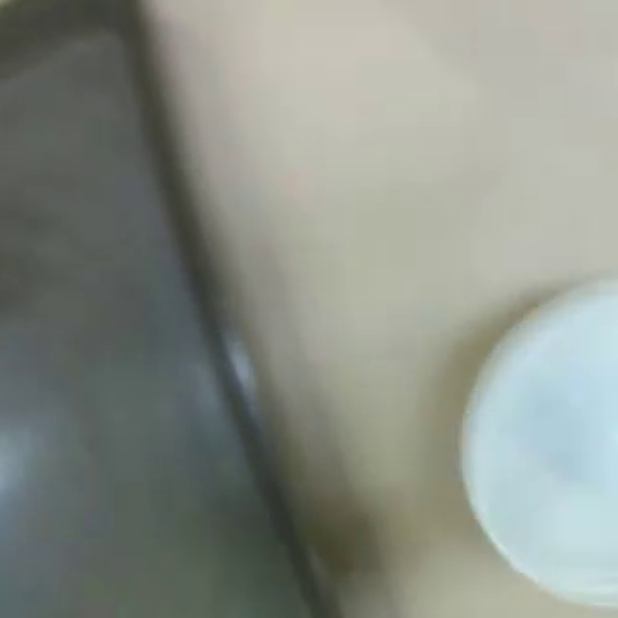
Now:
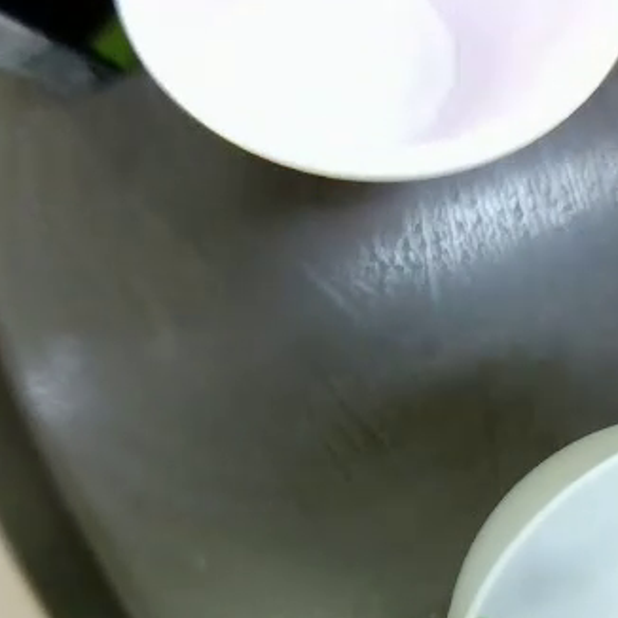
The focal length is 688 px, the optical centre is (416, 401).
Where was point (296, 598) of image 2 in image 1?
out of view
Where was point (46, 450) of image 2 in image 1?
out of view
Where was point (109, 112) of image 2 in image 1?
out of view
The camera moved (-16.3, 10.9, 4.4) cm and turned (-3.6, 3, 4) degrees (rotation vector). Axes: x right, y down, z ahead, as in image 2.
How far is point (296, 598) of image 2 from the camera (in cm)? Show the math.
Match in image 1: out of view, so can't triangulate
Depth ~ 24.5 cm
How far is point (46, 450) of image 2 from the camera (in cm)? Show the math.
Match in image 1: out of view, so can't triangulate
Depth ~ 22.3 cm
